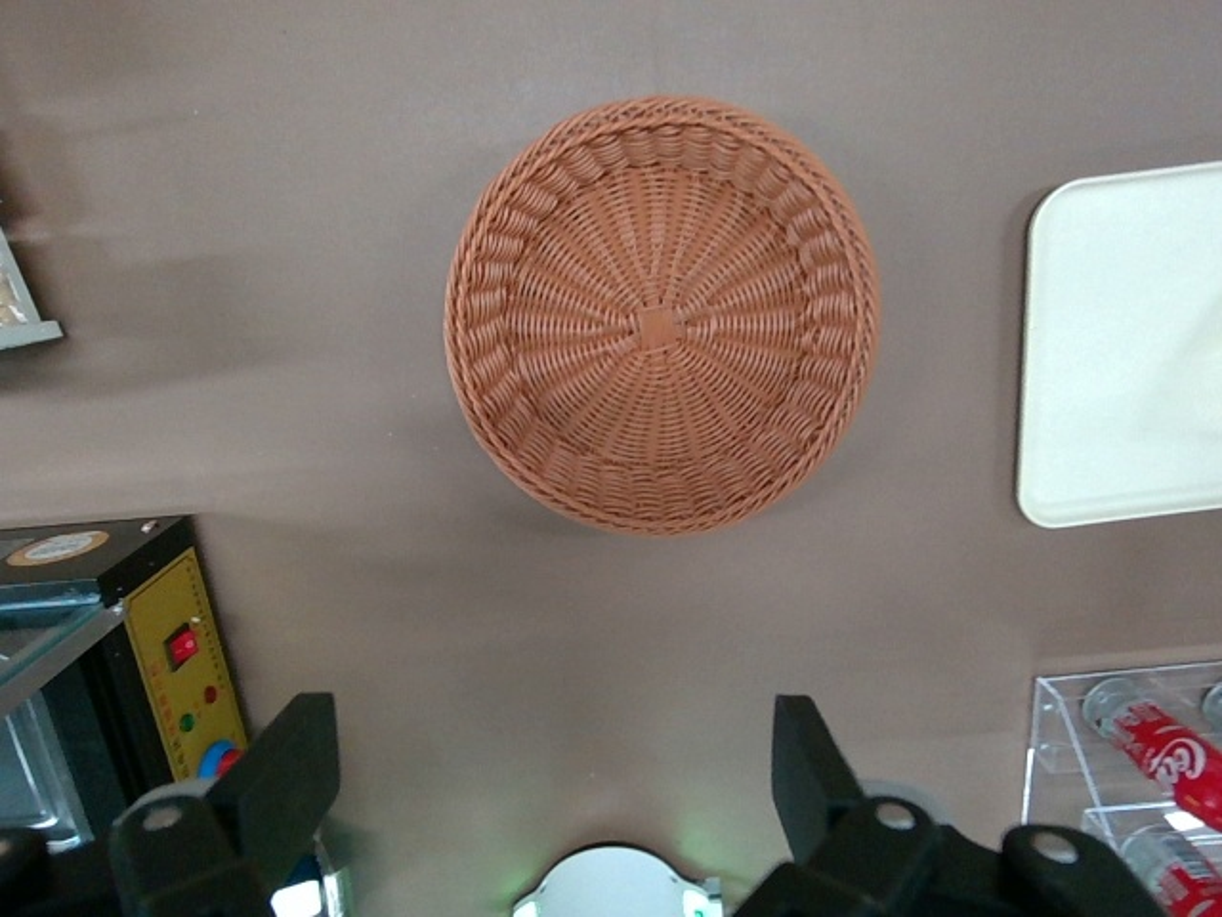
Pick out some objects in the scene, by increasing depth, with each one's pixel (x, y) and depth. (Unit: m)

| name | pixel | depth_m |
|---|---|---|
| black and yellow machine | [117, 684] | 0.498 |
| round wicker basket | [661, 318] | 0.539 |
| red soda bottle | [1167, 751] | 0.568 |
| white rectangular tray | [1121, 398] | 0.573 |
| clear plastic bin | [1074, 778] | 0.682 |

